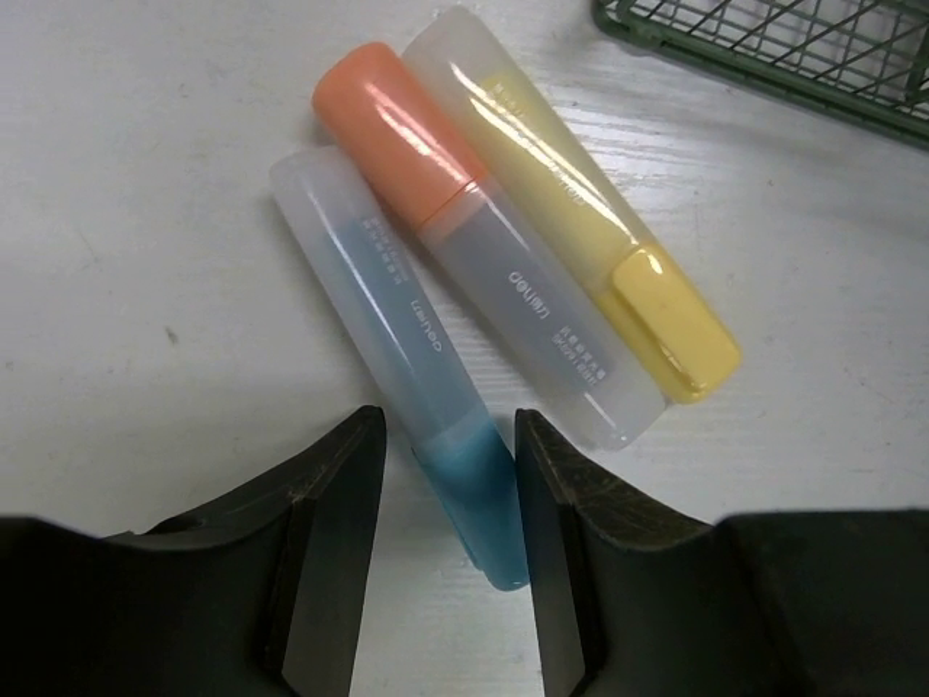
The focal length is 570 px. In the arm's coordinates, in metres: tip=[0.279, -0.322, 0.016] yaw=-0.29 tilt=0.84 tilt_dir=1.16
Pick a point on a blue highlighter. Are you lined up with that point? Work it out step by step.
Blue highlighter: at (392, 305)
Spot straight below the gripper: (446, 418)
Error right in the image ≈ -0.014 m
Error up in the image ≈ 0.029 m
Image right, in the arm's axes = (cos(yaw), sin(yaw)) = (cos(-0.29), sin(-0.29)) = (0.958, -0.286)
Image up, in the arm's axes = (-sin(yaw), cos(yaw)) = (0.286, 0.958)
Move = error right · image right + error up · image up = -0.014 · (0.958, -0.286) + 0.029 · (0.286, 0.958) = (-0.005, 0.032) m
New position = tip + move = (0.279, -0.322) + (-0.005, 0.032) = (0.274, -0.290) m
Distance to move = √((-0.005)² + 0.032²) = 0.032 m
Lined up (within 0.02 m)? 0.032 ≥ 0.02, so no
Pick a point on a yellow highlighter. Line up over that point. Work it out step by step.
Yellow highlighter: at (581, 247)
Spot straight below the gripper: (446, 418)
Error right in the image ≈ 0.033 m
Error up in the image ≈ 0.043 m
Image right, in the arm's axes = (cos(yaw), sin(yaw)) = (cos(-0.29), sin(-0.29)) = (0.958, -0.286)
Image up, in the arm's axes = (-sin(yaw), cos(yaw)) = (0.286, 0.958)
Move = error right · image right + error up · image up = 0.033 · (0.958, -0.286) + 0.043 · (0.286, 0.958) = (0.044, 0.032) m
New position = tip + move = (0.279, -0.322) + (0.044, 0.032) = (0.323, -0.290) m
Distance to move = √(0.044² + 0.032²) = 0.054 m
Lined up before the move (within 0.02 m)? 0.054 ≥ 0.02, so no
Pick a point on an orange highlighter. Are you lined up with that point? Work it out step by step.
Orange highlighter: at (465, 218)
Spot straight below the gripper: (446, 418)
Error right in the image ≈ 0.004 m
Error up in the image ≈ 0.050 m
Image right, in the arm's axes = (cos(yaw), sin(yaw)) = (cos(-0.29), sin(-0.29)) = (0.958, -0.286)
Image up, in the arm's axes = (-sin(yaw), cos(yaw)) = (0.286, 0.958)
Move = error right · image right + error up · image up = 0.004 · (0.958, -0.286) + 0.050 · (0.286, 0.958) = (0.018, 0.047) m
New position = tip + move = (0.279, -0.322) + (0.018, 0.047) = (0.297, -0.275) m
Distance to move = √(0.018² + 0.047²) = 0.050 m
Lined up (within 0.02 m)? 0.050 ≥ 0.02, so no
